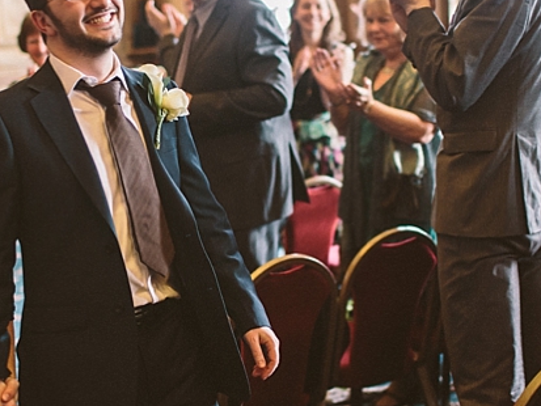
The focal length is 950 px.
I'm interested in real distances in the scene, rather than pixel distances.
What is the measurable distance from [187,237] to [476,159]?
1.03 m

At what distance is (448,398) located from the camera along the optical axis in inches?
163

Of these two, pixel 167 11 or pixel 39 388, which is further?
pixel 167 11

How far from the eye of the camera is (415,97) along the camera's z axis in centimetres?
406

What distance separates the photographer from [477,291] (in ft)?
9.46

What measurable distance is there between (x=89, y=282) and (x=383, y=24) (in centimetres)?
254

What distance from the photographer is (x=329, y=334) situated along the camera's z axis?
3045 millimetres

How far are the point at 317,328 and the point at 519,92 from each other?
943 millimetres

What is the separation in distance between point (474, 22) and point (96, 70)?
1.12 metres

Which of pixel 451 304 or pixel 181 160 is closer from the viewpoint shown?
pixel 181 160

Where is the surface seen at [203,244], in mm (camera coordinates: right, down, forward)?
(-164, 101, 2324)

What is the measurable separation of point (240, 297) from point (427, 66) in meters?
0.94

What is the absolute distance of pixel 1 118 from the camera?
2145 millimetres

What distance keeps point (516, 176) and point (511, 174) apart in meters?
0.02

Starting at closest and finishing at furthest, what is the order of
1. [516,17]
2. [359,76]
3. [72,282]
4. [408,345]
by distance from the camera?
[72,282], [516,17], [408,345], [359,76]

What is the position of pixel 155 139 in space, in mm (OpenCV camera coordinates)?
(-275, -151, 2258)

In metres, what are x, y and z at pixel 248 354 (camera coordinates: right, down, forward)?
(-0.06, 0.39, 2.47)

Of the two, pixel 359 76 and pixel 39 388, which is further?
pixel 359 76

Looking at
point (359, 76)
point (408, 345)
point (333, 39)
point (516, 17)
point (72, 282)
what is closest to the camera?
point (72, 282)

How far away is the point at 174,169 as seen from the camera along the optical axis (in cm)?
231

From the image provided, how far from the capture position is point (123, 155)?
2215 mm

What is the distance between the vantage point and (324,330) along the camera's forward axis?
3059 millimetres

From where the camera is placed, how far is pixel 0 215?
2.12 m
